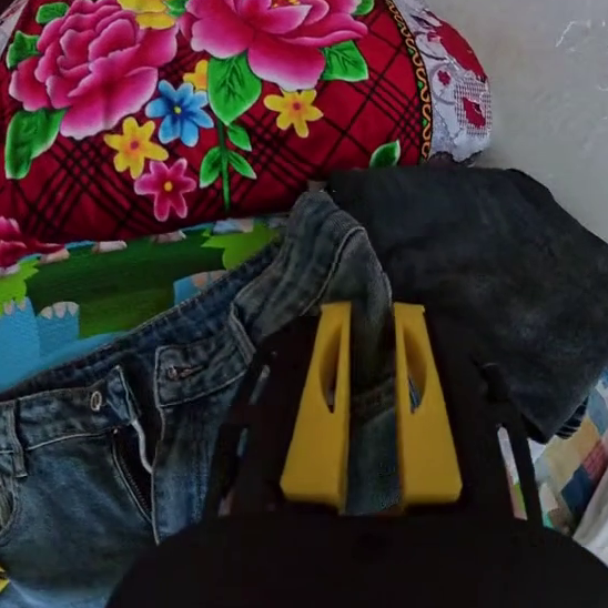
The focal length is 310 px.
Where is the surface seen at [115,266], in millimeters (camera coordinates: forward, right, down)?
(359, -237, -45)

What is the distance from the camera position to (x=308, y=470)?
0.064 meters

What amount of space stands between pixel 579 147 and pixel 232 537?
64.7cm

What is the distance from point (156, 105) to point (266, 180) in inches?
6.71

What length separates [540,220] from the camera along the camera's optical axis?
13.38 inches

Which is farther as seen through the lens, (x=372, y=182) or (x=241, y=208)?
(x=241, y=208)

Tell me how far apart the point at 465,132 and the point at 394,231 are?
0.332m

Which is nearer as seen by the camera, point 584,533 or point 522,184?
point 584,533

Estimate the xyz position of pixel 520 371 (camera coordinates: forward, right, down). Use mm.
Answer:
(218, 182, 59)

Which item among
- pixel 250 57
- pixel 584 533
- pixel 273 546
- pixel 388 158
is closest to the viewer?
pixel 273 546

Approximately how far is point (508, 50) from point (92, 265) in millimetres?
783

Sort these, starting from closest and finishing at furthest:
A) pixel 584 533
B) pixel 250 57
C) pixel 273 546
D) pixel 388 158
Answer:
pixel 273 546 < pixel 584 533 < pixel 250 57 < pixel 388 158

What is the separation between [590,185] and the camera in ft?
1.171

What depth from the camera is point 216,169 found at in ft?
1.189

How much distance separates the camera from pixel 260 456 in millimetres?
68

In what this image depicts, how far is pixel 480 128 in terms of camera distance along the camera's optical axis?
0.461 meters

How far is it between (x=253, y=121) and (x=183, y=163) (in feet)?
0.333

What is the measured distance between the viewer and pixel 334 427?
0.072 meters

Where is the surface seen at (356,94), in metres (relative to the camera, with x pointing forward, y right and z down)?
(0.380, 0.061, -0.295)

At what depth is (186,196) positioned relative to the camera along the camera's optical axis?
0.361m

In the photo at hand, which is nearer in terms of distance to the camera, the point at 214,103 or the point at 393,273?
the point at 393,273

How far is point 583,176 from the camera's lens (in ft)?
1.197

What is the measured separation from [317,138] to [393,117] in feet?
0.404
